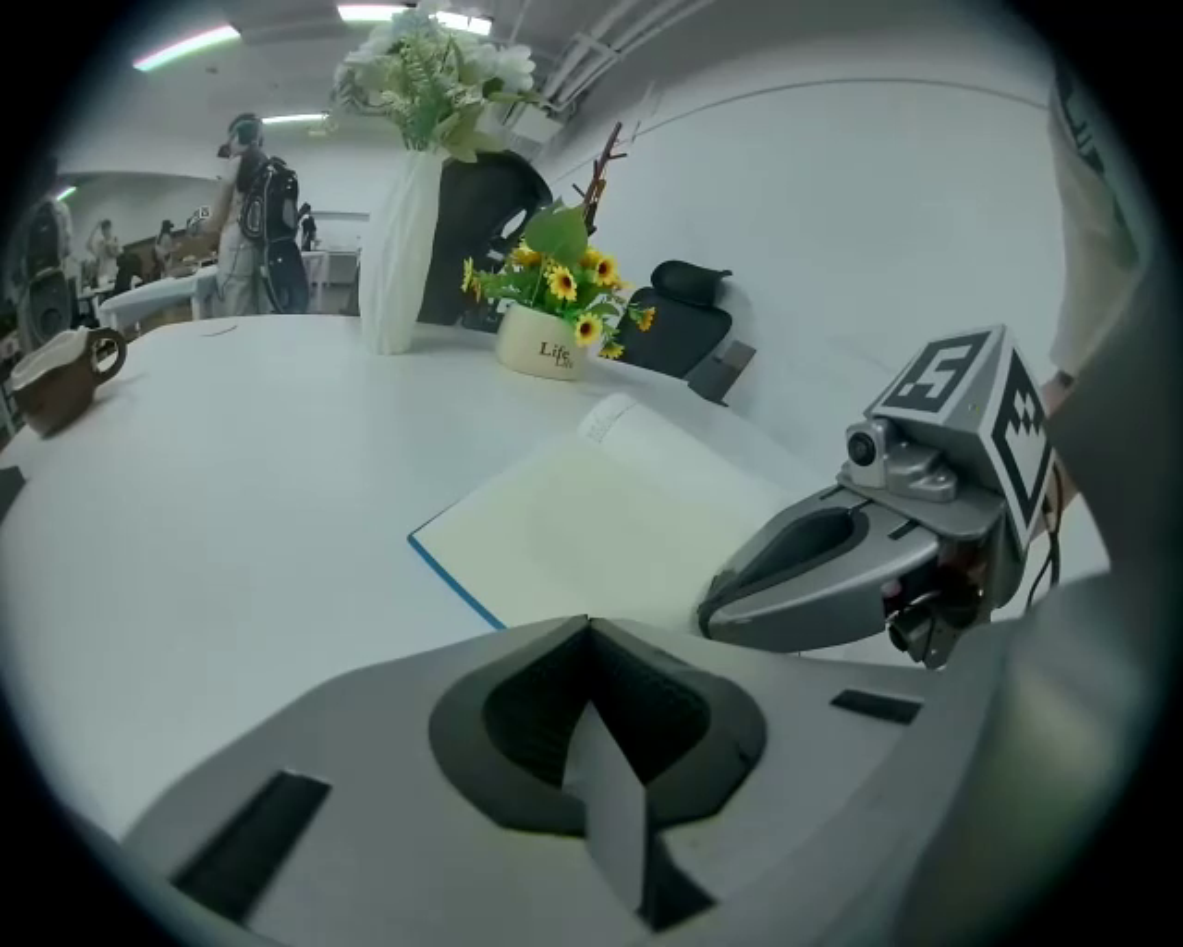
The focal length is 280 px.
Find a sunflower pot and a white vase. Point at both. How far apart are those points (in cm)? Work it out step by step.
Sunflower pot: pixel (536, 343), depth ~ 31.3 cm
White vase: pixel (400, 235), depth ~ 18.4 cm
Gap in the image plane ~ 13.3 cm
Depth gap = 31.3 - 18.4 = 12.9 cm
Total distance = sqrt(gap in the image plane**2 + depth gap**2) = sqrt(13.3**2 + 12.9**2) = 18.5 cm
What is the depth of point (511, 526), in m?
0.141
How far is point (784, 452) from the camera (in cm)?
53.5
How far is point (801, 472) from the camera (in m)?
0.454
